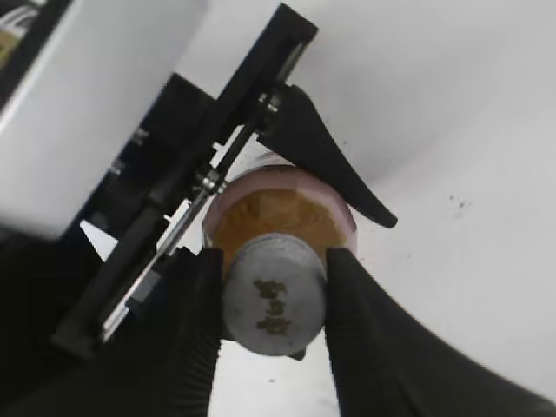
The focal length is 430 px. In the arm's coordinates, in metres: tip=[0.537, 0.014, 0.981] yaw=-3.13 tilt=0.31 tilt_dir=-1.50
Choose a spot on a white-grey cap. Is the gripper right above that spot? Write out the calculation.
White-grey cap: at (274, 294)
Where the gripper would land: (276, 282)
Offset right in the image ≈ -0.001 m
Offset up in the image ≈ 0.002 m
Image right, in the arm's axes = (cos(yaw), sin(yaw)) = (cos(-3.13), sin(-3.13)) = (-1.000, -0.012)
Image up, in the arm's axes = (-sin(yaw), cos(yaw)) = (0.012, -1.000)
Move = offset right × image right + offset up × image up = -0.001 × (-1.000, -0.012) + 0.002 × (0.012, -1.000) = (0.001, -0.002) m
Goal = tip + move = (0.537, 0.014) + (0.001, -0.002) = (0.538, 0.012) m
Distance to move = √(0.001² + (-0.002)²) = 0.002 m
Lined up (within 0.02 m)? 0.002 < 0.02, so yes
